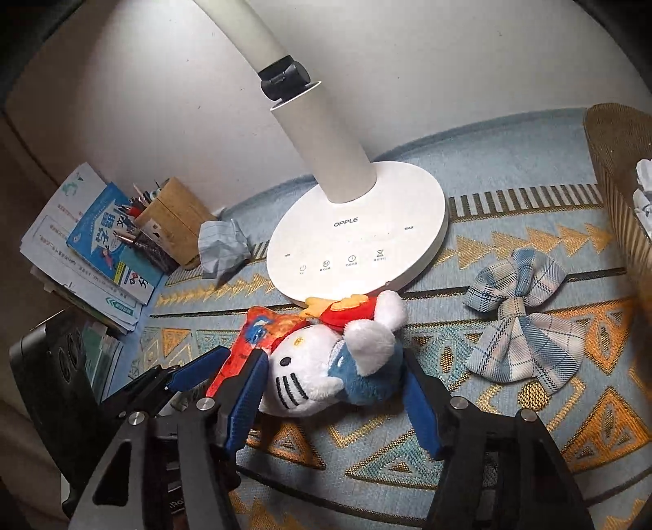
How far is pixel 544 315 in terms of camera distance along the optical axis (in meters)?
0.087

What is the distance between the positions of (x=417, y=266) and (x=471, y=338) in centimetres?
5.3

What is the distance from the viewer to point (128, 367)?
0.301 metres

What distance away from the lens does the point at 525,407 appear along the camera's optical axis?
0.082m

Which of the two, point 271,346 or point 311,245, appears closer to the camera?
point 271,346

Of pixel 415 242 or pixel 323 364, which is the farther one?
pixel 415 242

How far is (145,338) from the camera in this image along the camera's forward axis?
1.025 ft

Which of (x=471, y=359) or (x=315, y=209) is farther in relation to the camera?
(x=315, y=209)

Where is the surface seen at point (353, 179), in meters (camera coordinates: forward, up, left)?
(0.188, 0.087, -0.020)

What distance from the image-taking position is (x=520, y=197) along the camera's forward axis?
0.457ft

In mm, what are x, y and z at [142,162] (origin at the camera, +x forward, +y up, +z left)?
(280, 201, 298)

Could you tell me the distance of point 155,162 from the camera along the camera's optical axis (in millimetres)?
279

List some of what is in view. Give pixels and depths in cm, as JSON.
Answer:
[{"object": "plaid bow", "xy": [522, 326], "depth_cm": 9.0}, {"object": "white cat plush", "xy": [310, 371], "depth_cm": 10.3}]

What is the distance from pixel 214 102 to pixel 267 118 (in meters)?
0.069

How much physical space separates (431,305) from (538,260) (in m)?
0.071

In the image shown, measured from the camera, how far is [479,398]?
9.7 cm

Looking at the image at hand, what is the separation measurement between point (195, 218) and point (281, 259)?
0.187 m

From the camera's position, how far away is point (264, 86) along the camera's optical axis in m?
0.133
